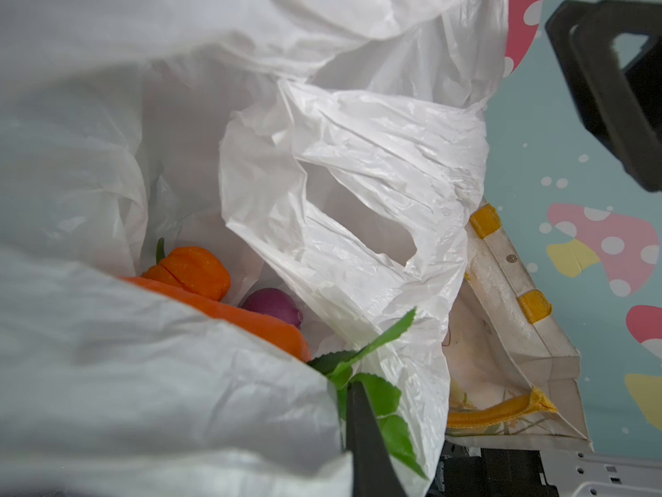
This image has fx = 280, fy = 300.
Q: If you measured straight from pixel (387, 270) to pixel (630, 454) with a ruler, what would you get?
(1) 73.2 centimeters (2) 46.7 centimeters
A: 1
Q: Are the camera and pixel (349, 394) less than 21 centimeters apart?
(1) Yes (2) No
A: 1
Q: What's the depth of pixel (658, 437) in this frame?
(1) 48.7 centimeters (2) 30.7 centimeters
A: 1
